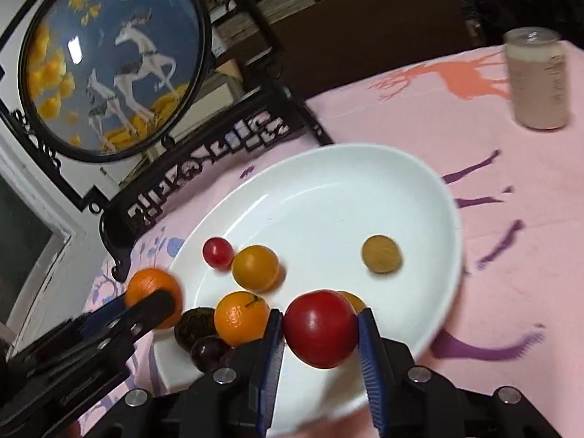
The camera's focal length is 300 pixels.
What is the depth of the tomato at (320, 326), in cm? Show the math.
Real span ≈ 3.2 cm
Endpoints: (319, 368), (322, 289)
Apparent span = √((322 − 319)² + (368 − 289)²) = 79 px
Depth = focal length × real span / apparent span = 300 × 3.2 / 79 = 12.2 cm
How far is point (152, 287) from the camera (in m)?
0.177
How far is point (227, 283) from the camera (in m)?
0.268
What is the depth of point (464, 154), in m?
0.243
